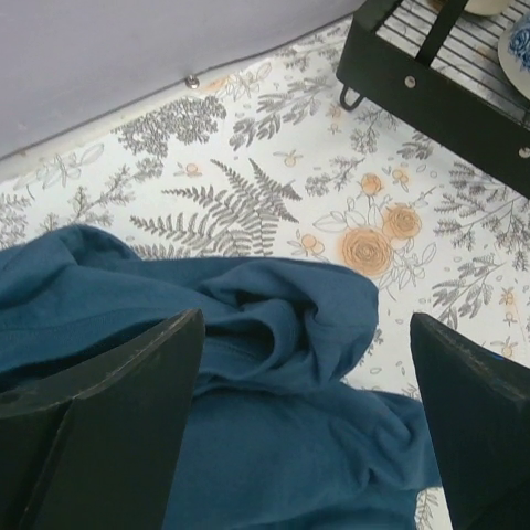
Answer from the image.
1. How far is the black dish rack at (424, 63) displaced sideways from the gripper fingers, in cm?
The lateral offset of the black dish rack at (424, 63) from the gripper fingertips is 8 centimetres to the right.
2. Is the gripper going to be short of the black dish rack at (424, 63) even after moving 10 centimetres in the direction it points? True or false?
True.
